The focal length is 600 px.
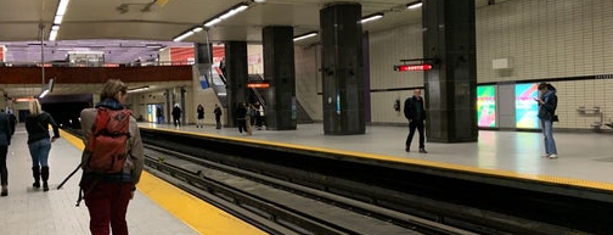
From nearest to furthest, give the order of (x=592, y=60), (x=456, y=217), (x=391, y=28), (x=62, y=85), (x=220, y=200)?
1. (x=456, y=217)
2. (x=220, y=200)
3. (x=592, y=60)
4. (x=391, y=28)
5. (x=62, y=85)

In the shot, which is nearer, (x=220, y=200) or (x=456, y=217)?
(x=456, y=217)

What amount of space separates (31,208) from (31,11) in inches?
621

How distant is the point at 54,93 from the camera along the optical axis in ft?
182

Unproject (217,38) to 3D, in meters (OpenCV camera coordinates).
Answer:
(-4.60, -4.06, 30.89)

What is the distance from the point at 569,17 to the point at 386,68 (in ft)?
36.4

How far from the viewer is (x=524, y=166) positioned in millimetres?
10139

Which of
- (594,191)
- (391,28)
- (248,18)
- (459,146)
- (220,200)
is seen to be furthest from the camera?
(391,28)

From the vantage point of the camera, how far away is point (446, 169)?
994 cm

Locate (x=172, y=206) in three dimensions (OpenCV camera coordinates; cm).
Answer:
(-168, 111, 745)

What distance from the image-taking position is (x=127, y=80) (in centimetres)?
4025

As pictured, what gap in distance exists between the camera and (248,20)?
2513 cm

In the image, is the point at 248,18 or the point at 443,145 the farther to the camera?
the point at 248,18

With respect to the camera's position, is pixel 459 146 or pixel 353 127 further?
pixel 353 127

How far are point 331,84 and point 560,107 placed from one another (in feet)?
25.6

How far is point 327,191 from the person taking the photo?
12.7 meters

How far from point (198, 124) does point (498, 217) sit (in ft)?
99.0

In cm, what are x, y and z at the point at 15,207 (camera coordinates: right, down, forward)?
(-380, 117, 767)

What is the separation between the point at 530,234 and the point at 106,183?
540cm

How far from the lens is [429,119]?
1675 cm

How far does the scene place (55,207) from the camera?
761 cm

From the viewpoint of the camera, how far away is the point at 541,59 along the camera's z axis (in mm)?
21323

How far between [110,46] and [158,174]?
34.7m
